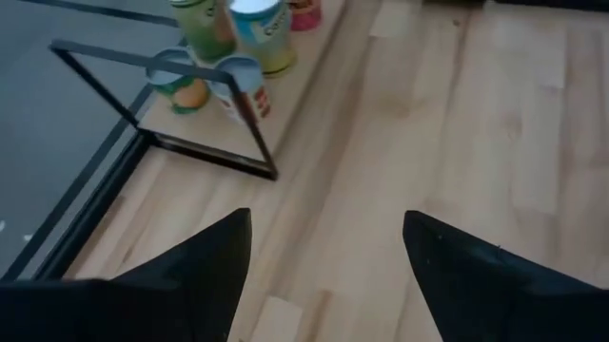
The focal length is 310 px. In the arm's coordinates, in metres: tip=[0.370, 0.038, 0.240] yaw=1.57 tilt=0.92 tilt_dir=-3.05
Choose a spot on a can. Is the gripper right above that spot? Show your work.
Can: pixel (183, 88)
Going straight down, the gripper lands at: (346, 320)
Error right in the image ≈ -0.182 m
Error up in the image ≈ 0.249 m
Image right, in the arm's axes = (cos(yaw), sin(yaw)) = (cos(1.57), sin(1.57)) = (0.001, 1.000)
Image up, in the arm's axes = (-sin(yaw), cos(yaw)) = (-1.000, 0.001)
Move = error right × image right + error up × image up = -0.182 × (0.001, 1.000) + 0.249 × (-1.000, 0.001) = (-0.249, -0.182) m
Target = tip + move = (0.370, 0.038) + (-0.249, -0.182) = (0.121, -0.144) m
Length of the move = √((-0.249)² + (-0.182)²) = 0.308 m
Lined up (within 0.02 m)? 0.308 ≥ 0.02, so no
